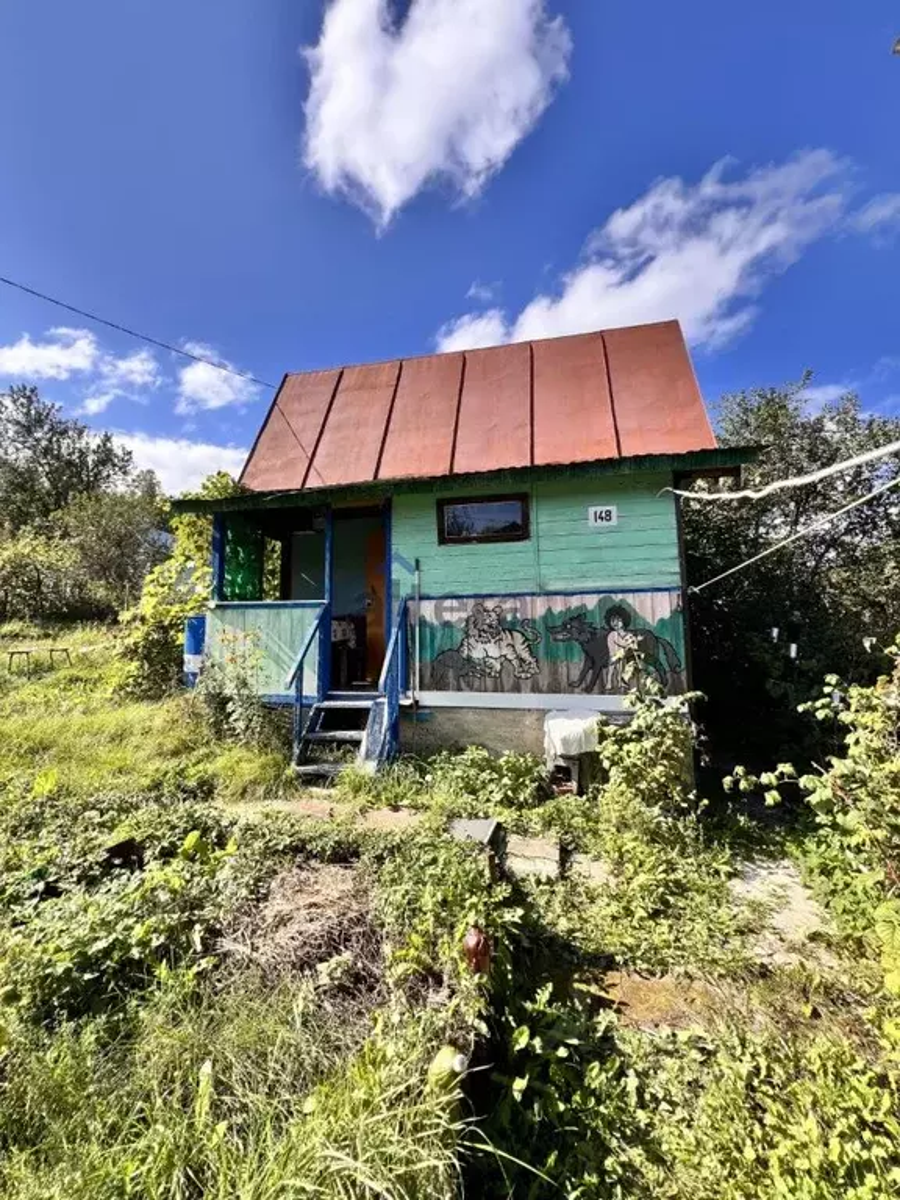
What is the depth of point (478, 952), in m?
2.527
